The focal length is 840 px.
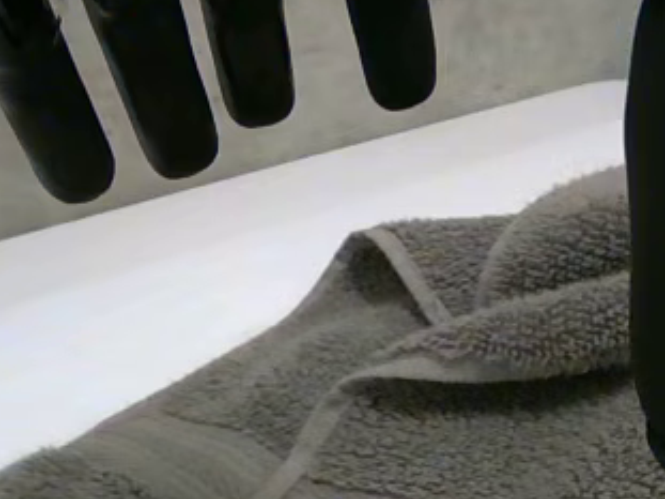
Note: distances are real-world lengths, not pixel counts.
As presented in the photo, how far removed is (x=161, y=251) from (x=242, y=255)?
5.6 centimetres

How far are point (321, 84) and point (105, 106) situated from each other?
185 millimetres

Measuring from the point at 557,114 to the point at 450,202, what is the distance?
0.816 feet

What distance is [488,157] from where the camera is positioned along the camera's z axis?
0.67 metres

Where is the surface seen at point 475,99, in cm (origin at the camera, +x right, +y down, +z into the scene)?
(13.9, -14.3, 81.2)

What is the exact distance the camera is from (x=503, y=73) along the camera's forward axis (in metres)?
0.83

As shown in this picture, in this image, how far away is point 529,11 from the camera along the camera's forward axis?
830mm

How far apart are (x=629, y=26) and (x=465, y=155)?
36.6 centimetres

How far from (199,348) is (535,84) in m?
0.55

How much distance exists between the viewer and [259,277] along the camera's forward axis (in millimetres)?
499

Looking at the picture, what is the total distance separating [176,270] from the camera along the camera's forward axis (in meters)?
0.52

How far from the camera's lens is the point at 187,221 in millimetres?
599

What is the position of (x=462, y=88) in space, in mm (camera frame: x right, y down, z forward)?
(125, -152, 802)

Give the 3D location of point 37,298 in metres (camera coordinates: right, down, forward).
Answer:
(-0.172, 0.029, 0.499)

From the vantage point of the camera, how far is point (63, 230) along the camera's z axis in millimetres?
601

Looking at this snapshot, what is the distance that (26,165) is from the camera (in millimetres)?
600

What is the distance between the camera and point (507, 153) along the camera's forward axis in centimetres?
66.7
